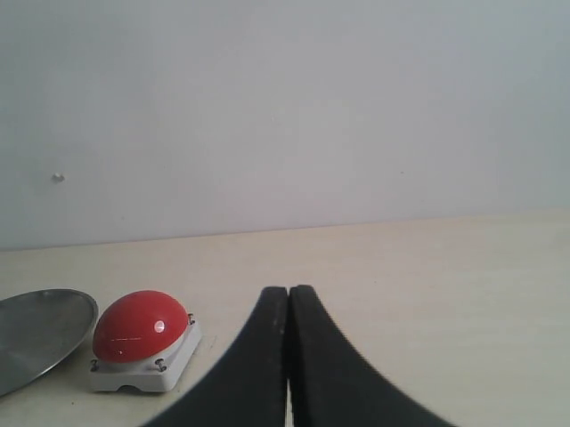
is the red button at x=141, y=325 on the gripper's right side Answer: no
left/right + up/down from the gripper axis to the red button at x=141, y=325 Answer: 13.1 cm to the left and 18.2 cm down
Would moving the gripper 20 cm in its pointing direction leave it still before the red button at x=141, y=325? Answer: yes
